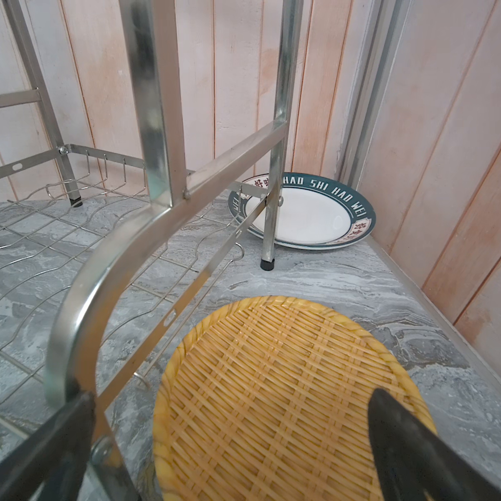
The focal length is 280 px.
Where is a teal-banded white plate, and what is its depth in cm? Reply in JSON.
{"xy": [326, 214], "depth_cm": 41.6}
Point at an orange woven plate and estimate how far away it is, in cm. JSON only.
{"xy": [273, 374], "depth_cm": 21.8}
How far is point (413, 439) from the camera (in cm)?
7.5
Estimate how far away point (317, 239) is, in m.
0.368
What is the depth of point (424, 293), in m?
0.359
